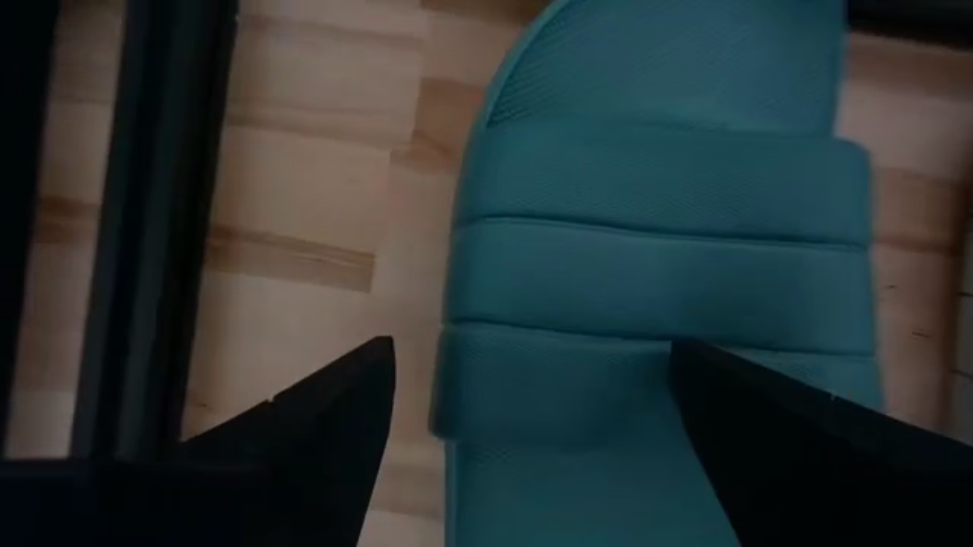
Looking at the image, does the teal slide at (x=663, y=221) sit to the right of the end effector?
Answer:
Yes.
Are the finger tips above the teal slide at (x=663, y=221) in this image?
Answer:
No.
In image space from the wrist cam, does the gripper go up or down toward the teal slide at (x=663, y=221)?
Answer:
Up.
